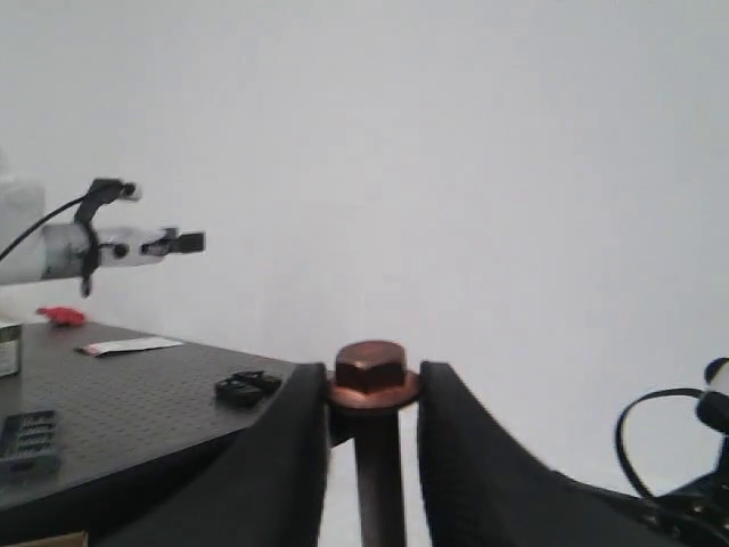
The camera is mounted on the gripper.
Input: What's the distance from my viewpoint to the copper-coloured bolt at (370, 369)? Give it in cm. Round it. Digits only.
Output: 11
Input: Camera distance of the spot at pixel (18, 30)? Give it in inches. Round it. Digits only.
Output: 71
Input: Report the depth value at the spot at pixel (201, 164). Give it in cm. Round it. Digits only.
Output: 133
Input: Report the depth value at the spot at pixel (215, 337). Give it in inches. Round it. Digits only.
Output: 53
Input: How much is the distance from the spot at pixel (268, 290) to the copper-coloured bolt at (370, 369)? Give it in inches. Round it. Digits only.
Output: 45
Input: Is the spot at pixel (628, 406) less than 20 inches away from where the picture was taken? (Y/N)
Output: N.
